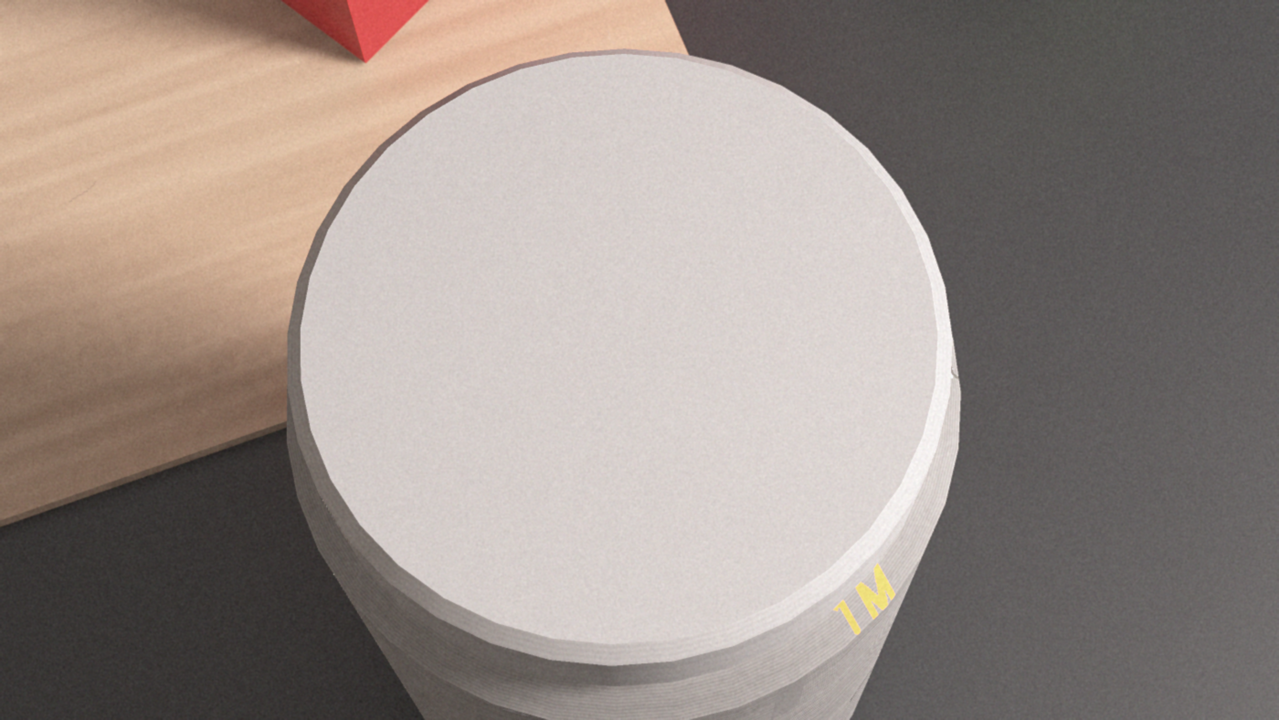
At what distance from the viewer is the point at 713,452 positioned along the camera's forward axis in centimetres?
22.1

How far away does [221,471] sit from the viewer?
0.356 m

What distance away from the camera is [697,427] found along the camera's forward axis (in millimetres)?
223

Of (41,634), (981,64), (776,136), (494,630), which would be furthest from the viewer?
(981,64)

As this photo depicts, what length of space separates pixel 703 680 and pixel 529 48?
7.49 inches

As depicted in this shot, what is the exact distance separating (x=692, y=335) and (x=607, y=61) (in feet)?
0.129

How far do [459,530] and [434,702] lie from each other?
51 millimetres

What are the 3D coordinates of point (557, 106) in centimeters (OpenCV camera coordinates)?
(-1.0, -3.2, 23.9)

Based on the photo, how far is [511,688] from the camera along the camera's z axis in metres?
0.229

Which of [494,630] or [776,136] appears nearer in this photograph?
[494,630]

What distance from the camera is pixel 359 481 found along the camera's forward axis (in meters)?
0.221

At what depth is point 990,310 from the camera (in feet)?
1.198

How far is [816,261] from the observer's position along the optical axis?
23.0cm

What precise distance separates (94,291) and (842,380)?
0.193 metres

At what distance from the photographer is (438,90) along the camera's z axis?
0.382 metres

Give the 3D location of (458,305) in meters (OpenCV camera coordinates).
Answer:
(-0.022, -0.007, 0.229)

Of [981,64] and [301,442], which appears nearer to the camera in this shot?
[301,442]

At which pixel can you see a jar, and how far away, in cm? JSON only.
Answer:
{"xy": [623, 397], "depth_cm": 22.4}
